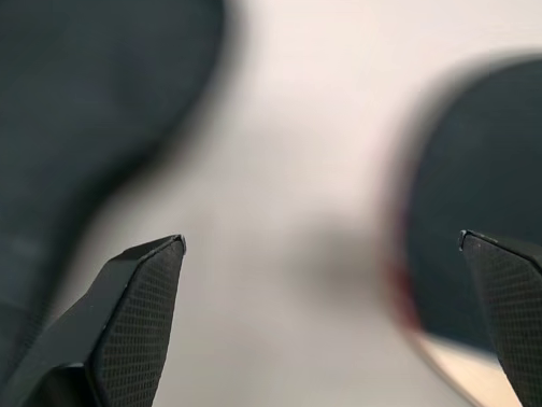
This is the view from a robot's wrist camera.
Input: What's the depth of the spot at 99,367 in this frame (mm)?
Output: 60 mm
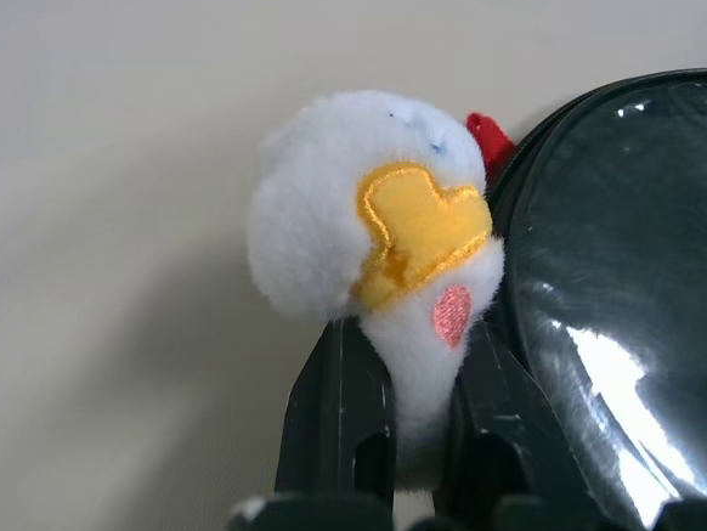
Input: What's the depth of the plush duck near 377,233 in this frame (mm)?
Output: 69 mm
